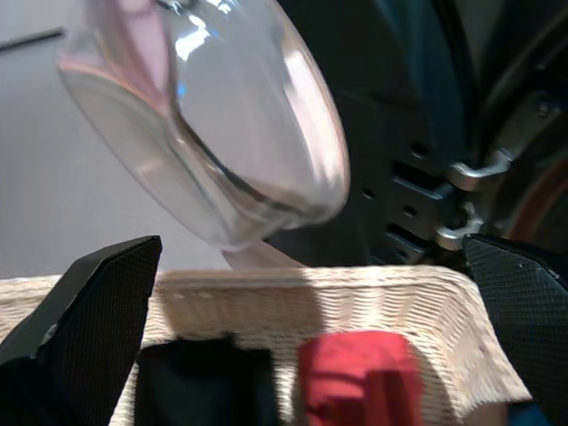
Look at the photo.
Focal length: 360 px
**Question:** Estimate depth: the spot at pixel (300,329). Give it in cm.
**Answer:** 29.4 cm from the camera.

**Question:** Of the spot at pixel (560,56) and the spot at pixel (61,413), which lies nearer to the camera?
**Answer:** The spot at pixel (61,413) is in front.

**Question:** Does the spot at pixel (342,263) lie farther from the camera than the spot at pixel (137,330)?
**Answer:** Yes.

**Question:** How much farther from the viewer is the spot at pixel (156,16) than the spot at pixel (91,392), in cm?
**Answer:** by 14.0 cm

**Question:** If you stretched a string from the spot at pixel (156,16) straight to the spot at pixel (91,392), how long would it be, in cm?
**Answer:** Roughly 21.1 cm.

